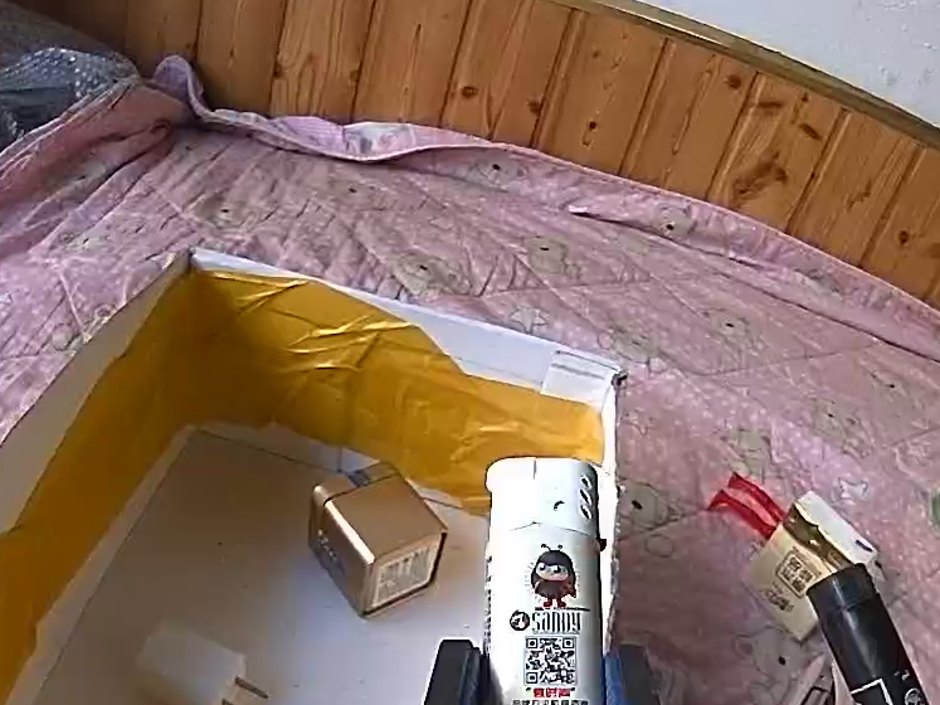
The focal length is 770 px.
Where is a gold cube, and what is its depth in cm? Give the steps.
Pixel: (380, 547)
Edges: (338, 478), (417, 593)
Size in pixels = sqrt((417 - 338)**2 + (593 - 478)**2) = 140 px
Actual size ~ 6.7 cm
Distance = focal length * actual size / size in pixels = 770 * 6.7 / 140 = 36.9 cm
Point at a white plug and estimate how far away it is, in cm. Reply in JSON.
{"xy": [195, 676], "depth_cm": 29.4}
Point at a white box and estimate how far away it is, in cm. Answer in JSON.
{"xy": [13, 582], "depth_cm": 24.9}
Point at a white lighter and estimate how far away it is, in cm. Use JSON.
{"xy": [548, 594], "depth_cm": 12.3}
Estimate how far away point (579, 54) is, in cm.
65.2
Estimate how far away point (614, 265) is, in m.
0.687
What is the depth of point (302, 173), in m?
0.663
